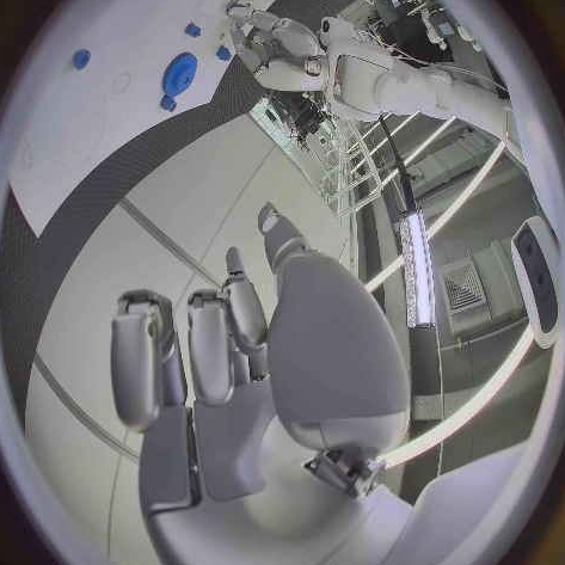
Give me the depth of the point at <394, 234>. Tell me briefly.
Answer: The point at <394, 234> sits about 2.31 m away.
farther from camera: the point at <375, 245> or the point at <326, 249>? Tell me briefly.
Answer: The point at <375, 245> is the farther one.
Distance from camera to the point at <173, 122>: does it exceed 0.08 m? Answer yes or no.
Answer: Yes.
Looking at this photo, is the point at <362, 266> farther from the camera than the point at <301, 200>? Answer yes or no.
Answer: Yes.
